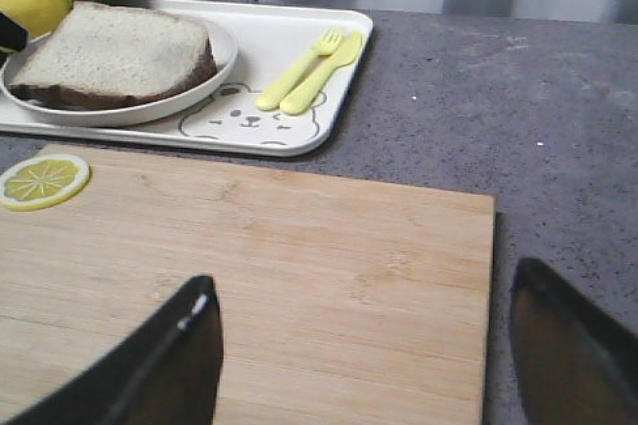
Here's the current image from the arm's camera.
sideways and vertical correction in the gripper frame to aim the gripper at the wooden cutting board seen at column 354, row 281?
0.006 m to the left, 0.128 m down
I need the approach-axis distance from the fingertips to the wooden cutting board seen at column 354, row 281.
0.208 m
